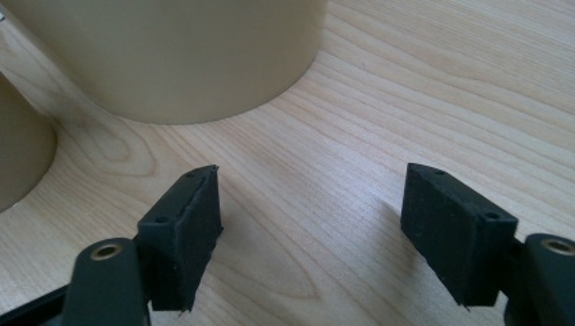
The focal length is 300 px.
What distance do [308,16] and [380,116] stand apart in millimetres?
52

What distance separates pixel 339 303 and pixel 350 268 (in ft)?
0.039

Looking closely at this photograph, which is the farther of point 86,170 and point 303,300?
point 86,170

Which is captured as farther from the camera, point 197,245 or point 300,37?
point 300,37

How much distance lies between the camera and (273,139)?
0.126 meters

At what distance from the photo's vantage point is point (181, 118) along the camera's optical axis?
0.127m

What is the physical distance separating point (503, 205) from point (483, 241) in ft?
0.214

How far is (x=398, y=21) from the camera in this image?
0.167 meters

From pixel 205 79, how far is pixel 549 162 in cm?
14.3

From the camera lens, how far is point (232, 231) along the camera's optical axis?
0.349 feet

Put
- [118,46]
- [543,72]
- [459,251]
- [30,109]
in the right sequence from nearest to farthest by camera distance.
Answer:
1. [459,251]
2. [118,46]
3. [30,109]
4. [543,72]

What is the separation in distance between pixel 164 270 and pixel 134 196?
0.061m

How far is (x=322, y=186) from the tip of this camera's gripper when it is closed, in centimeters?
0.6

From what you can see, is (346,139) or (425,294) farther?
(346,139)

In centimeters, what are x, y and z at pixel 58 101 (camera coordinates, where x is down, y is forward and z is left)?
(-2.9, 13.7, 10.7)

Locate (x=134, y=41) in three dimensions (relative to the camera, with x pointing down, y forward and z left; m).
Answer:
(-0.038, 0.092, 0.048)

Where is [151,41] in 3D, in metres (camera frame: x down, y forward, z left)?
(-0.038, 0.093, 0.043)

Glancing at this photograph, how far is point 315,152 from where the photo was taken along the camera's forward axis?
4.84 inches

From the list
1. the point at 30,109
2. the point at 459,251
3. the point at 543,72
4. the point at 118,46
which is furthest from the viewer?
the point at 543,72

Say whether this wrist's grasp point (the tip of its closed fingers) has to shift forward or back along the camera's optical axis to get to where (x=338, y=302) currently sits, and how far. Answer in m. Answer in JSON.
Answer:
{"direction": "back", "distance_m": 0.018}

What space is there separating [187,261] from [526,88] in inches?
6.56

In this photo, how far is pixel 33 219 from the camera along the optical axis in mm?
108

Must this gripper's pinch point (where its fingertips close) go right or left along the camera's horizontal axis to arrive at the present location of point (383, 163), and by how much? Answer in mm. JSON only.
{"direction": "right", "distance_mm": 30}

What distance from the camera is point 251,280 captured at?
98 millimetres

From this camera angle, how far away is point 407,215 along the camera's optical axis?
0.091 meters

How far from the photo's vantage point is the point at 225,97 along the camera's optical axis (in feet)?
0.401

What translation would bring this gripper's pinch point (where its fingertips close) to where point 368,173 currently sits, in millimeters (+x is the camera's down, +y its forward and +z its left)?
(-2, 5, -24)
